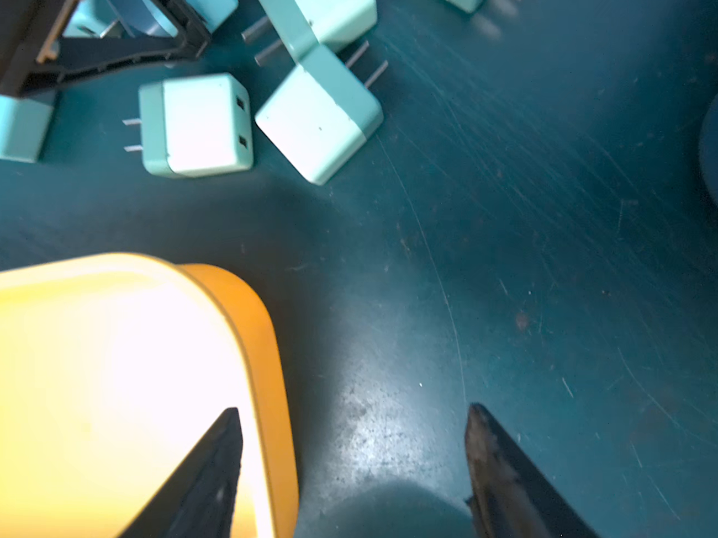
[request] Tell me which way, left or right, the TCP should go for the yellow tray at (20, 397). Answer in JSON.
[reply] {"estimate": "left"}
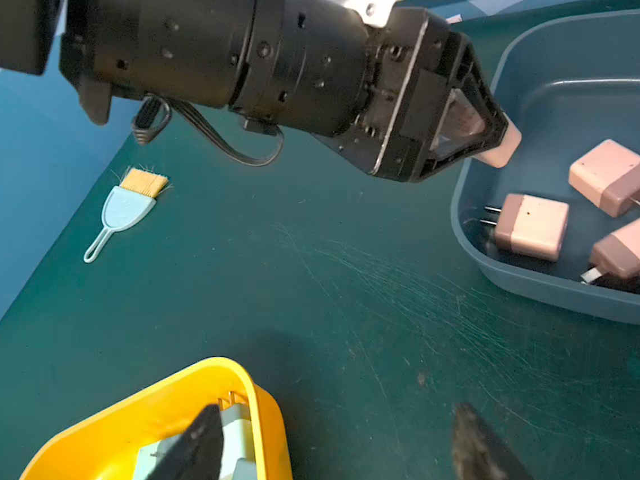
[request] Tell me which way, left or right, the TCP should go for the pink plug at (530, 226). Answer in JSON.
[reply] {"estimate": "right"}
